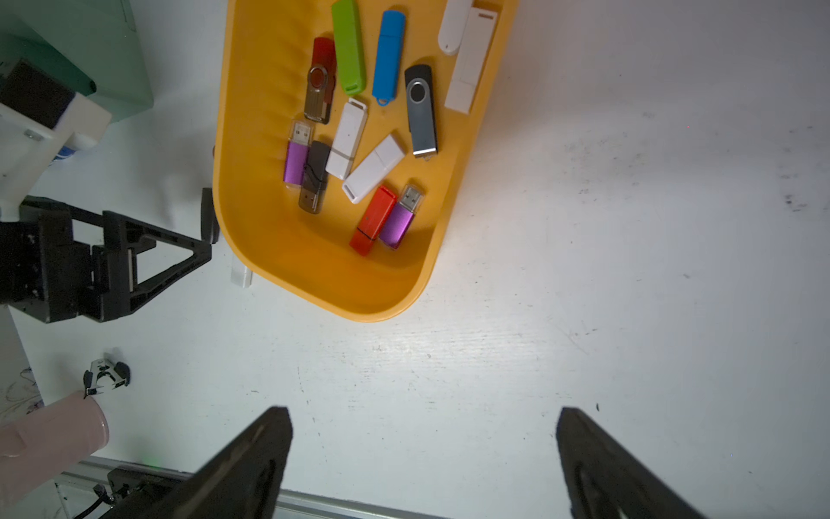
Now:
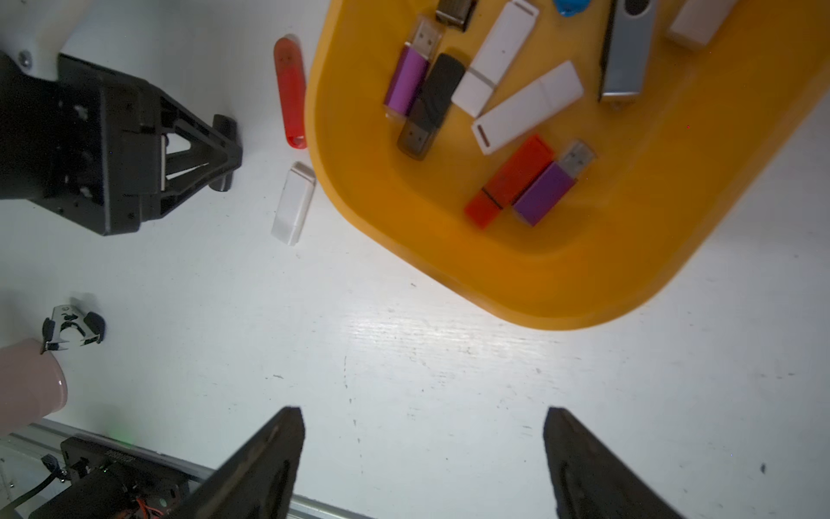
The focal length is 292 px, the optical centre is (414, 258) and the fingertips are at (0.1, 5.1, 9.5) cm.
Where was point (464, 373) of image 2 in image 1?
[380, 366]
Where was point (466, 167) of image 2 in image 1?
[345, 214]
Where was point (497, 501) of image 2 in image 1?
[425, 468]
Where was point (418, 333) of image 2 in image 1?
[343, 340]
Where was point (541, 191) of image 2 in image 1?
[394, 223]
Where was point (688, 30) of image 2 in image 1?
[454, 105]
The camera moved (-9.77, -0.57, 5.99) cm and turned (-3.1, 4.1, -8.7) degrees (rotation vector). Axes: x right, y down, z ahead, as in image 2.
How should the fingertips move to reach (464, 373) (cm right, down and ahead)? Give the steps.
Match in image 1: (380, 366)
Lens distortion: small
Without the rotation = (380, 366) rotated by (3.1, -4.1, 8.7) degrees = (345, 342)
Disparity in x = 345 - 464 = -119 px
Pixels from centre = 345 - 414 = -69 px
Depth = (focal length · move right - pixels from centre · move ahead) / disparity = (292 · (-9.77) - (-69) · 5.99) / (-119) = (-2852.84 - (-413.31)) / (-119) = -2439.53 / (-119) = 20.5 cm
Right of the camera ≈ 3.5 cm
Down from the camera ≈ 7.5 cm
Offset = (right, down, depth) - fingertips = (3.5, 7.5, 20.5) - (0.1, 5.1, 9.5) = (3.4, 2.4, 11.0) cm
Is that point where the fingertips would close? no
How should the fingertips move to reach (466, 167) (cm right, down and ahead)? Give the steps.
Match in image 1: (345, 214)
Lens distortion: small
Without the rotation = (345, 214) rotated by (3.1, -4.1, 8.7) degrees = (331, 185)
Disparity in x = 331 - 466 = -135 px
Pixels from centre = 331 - 414 = -83 px
Depth = (focal length · move right - pixels from centre · move ahead) / disparity = (292 · (-9.77) - (-83) · 5.99) / (-135) = (-2852.84 - (-497.17)) / (-135) = -2355.67 / (-135) = 17.4 cm
Right of the camera ≈ 3.1 cm
Down from the camera ≈ -5.1 cm
Offset = (right, down, depth) - fingertips = (3.1, -5.1, 17.4) - (0.1, 5.1, 9.5) = (3.0, -10.2, 7.9) cm
Is that point where the fingertips would close? no
